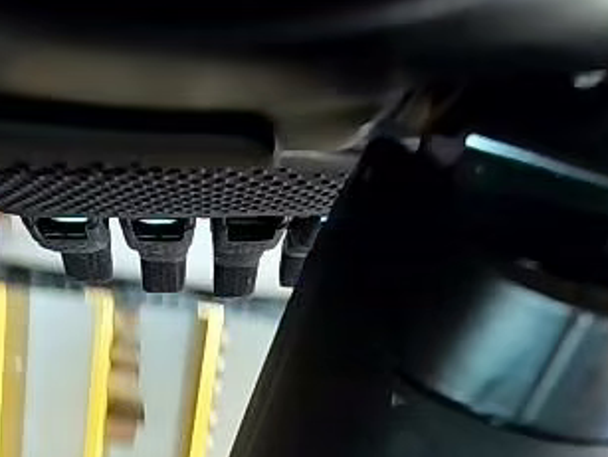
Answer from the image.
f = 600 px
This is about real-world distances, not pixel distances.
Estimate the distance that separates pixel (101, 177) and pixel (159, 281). approximately 8.6 cm
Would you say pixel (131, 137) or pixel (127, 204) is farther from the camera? pixel (127, 204)
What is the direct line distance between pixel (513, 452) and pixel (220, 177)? approximately 4.7 cm
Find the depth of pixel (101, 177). approximately 7.6 cm
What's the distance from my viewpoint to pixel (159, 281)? approximately 15.8 cm
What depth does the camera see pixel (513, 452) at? approximately 6.5 cm
